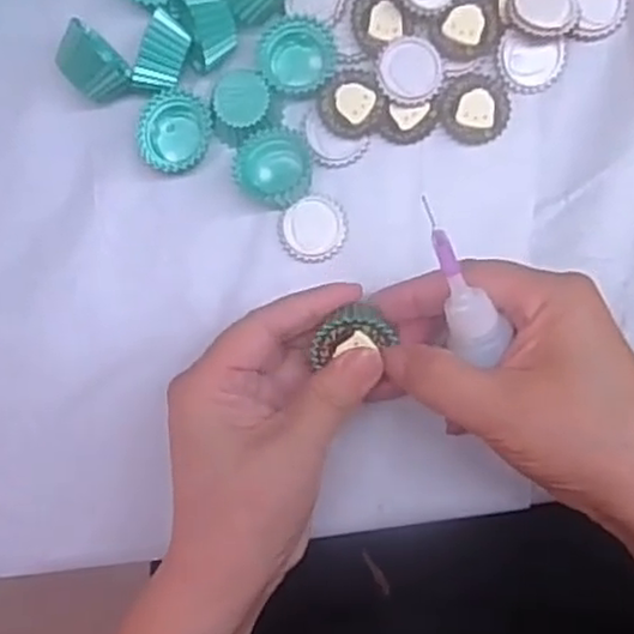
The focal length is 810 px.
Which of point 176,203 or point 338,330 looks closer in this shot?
point 338,330

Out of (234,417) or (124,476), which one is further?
(124,476)

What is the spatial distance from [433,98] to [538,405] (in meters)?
0.150

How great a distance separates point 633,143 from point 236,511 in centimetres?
21.9

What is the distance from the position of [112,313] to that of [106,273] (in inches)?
0.68

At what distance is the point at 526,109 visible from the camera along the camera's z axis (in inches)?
13.95

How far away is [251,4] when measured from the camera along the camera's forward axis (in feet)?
1.137

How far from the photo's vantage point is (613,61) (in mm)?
352

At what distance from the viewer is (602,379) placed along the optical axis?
0.270m

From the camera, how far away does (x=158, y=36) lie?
342 mm

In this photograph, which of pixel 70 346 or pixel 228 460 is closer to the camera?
pixel 228 460

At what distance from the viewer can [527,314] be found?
286mm

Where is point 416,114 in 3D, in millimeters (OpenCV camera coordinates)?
(41, -84, 354)

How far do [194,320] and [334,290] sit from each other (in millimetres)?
72

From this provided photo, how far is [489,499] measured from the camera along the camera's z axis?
13.64 inches

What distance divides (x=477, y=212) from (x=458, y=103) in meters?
0.045

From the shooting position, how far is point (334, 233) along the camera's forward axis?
0.354 m

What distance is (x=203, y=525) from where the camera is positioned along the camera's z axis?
29.0 centimetres

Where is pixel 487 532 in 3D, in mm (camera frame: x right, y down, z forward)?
(116, 148, 541)

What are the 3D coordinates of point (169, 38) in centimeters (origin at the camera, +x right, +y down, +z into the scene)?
(-6.1, -11.3, 34.5)

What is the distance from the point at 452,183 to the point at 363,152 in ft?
0.131
